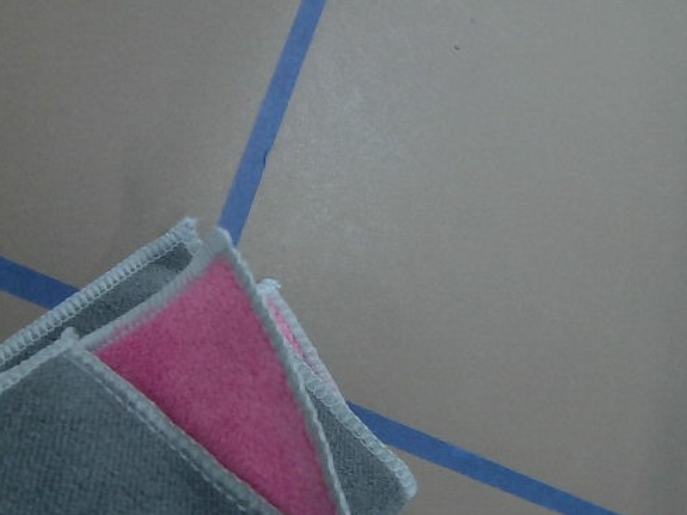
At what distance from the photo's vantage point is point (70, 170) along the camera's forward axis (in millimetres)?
224

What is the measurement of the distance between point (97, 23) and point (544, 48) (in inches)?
9.01

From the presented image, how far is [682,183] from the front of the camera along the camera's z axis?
1.272 feet

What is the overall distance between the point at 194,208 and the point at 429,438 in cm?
13.4

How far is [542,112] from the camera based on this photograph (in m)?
0.344

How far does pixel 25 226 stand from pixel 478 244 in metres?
0.192

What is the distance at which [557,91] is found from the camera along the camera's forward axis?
353 mm

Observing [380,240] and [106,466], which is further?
[380,240]

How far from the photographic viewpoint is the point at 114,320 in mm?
202

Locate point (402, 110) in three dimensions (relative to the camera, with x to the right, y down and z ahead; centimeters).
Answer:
(2.7, -6.7, 30.1)

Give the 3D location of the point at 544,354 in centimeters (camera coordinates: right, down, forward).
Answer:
(9.4, 4.6, 31.1)

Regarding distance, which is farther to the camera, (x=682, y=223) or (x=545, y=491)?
(x=682, y=223)

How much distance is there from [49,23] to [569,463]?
286mm

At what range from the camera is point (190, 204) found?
24.3 centimetres

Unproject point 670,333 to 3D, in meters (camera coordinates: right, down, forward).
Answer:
(0.175, 0.041, 0.356)

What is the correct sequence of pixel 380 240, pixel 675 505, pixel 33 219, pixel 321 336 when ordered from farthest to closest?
pixel 675 505 → pixel 380 240 → pixel 321 336 → pixel 33 219

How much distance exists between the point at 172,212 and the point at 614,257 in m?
0.232

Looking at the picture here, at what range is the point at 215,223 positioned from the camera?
0.807ft

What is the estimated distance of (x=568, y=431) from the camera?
308mm

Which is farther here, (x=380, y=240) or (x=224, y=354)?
(x=380, y=240)

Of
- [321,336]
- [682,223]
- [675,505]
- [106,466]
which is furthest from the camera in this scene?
[682,223]

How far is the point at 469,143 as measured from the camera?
31.6 cm

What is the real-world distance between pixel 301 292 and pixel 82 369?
0.304ft
